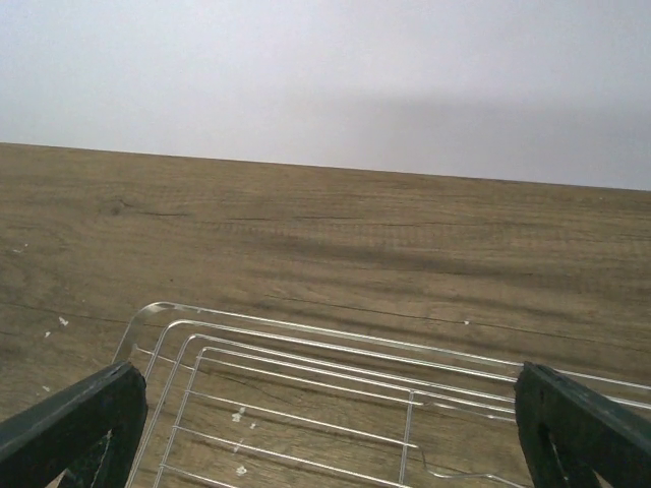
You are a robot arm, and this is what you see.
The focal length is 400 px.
Query: closer one? the point at (82, 116) / the point at (181, 430)
Result: the point at (181, 430)
Query: Which is nearer to the camera, would you say: the point at (174, 17) or the point at (135, 343)?
Result: the point at (174, 17)
Query: Tell me if the point at (410, 330) is nearer to the camera than 0.7 meters.
Result: yes
Query: how far away is the point at (371, 366) from the camera in this shot
Result: 0.364 meters
Query: What distance separates the point at (123, 326) from the camera?
Result: 0.420 meters
